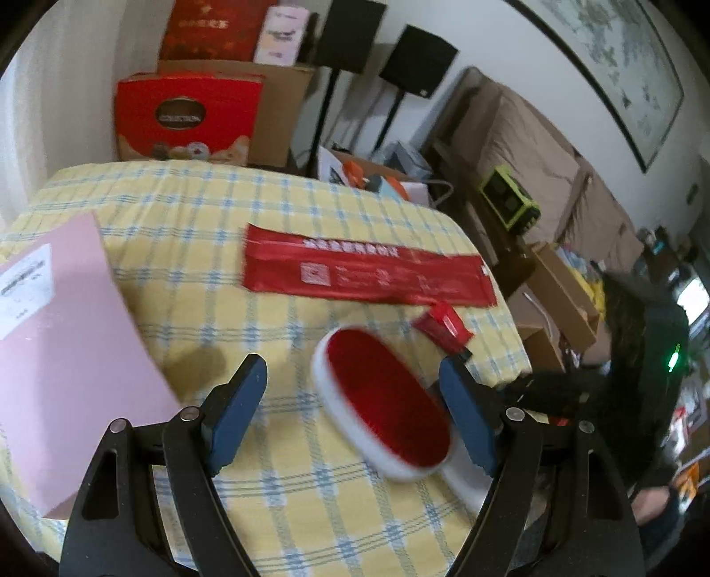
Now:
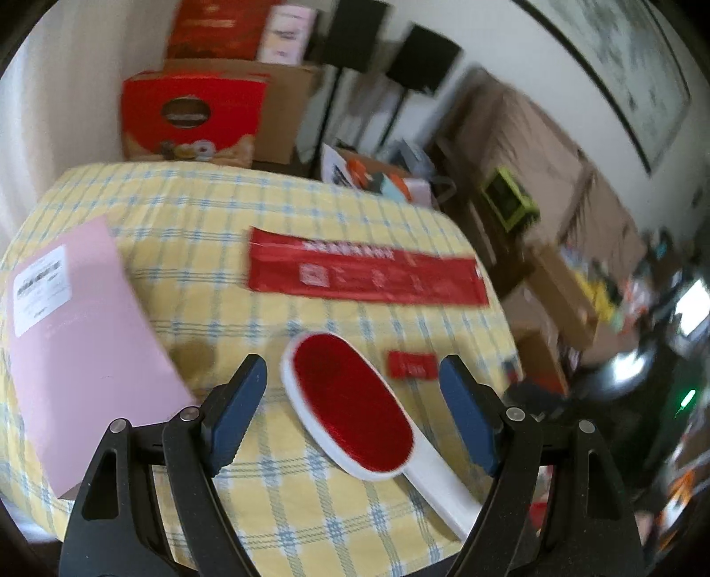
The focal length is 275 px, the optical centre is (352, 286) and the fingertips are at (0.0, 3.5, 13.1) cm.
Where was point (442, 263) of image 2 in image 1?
[447, 261]
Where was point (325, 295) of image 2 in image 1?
[327, 295]
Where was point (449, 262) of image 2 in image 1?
[455, 260]
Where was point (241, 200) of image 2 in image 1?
[236, 198]
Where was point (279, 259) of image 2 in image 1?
[278, 257]
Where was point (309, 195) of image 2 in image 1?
[308, 193]
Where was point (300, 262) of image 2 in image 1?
[300, 260]
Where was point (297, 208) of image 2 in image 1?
[295, 206]
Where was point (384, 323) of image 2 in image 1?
[391, 324]
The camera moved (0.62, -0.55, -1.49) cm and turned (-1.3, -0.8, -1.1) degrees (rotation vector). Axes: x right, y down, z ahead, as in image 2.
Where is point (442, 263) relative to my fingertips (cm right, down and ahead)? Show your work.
In image 1: (447, 261)
Lens distortion: too large to triangulate
Depth by eye: about 28.6 cm
Right of the camera: about 9.7 cm
Down from the camera: about -2.4 cm
From the fingertips = (right, down, depth) - fingertips = (9.7, -2.4, 28.6) - (0.0, 3.5, 13.1) = (9.7, -5.9, 15.5) cm
Would the fingertips close on that exact spot? no
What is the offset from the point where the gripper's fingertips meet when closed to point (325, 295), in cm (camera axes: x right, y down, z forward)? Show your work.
In image 1: (327, 295)
Lens distortion: small
With the camera's turn undone = (327, 295) rotated by (1.3, 0.8, 1.1) degrees = (331, 288)
Parallax in y = 288 - 295 = -7 px, too small to triangulate
Depth by eye: about 22.1 cm
Right of the camera = (x - centre x) * depth / focal length = (325 - 352) * 22.1 / 275 = -2.2 cm
Down from the camera = (y - centre y) * depth / focal length = (295 - 286) * 22.1 / 275 = 0.7 cm
From the fingertips = (right, down, depth) - fingertips = (-2.2, 0.7, 22.1) - (0.0, 3.5, 13.1) = (-2.2, -2.8, 9.0) cm
Would the fingertips close on that exact spot? no
